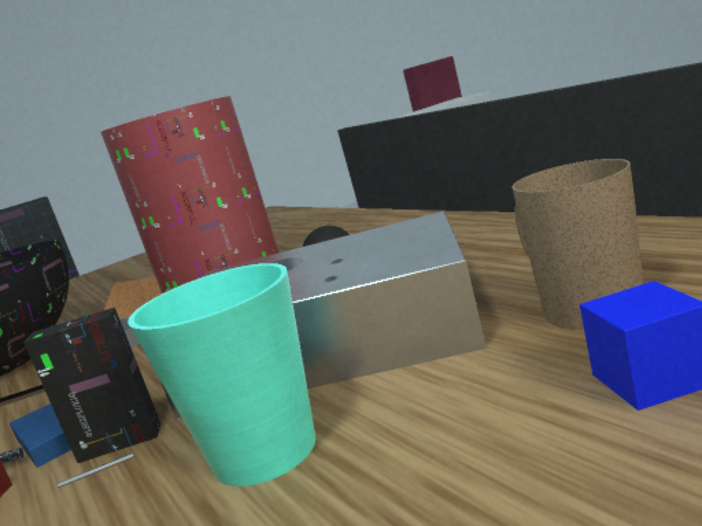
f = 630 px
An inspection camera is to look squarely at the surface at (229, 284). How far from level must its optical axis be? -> 8°
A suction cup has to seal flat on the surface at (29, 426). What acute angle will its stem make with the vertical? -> 0°
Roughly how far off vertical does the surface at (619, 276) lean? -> 3°
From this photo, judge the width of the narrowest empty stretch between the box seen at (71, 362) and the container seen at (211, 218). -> 162 millimeters
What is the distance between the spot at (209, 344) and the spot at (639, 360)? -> 202 millimeters
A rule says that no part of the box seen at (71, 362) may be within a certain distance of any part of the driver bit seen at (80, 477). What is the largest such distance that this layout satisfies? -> 14 millimeters
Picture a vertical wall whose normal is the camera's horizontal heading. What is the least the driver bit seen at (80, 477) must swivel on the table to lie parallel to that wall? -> 19°
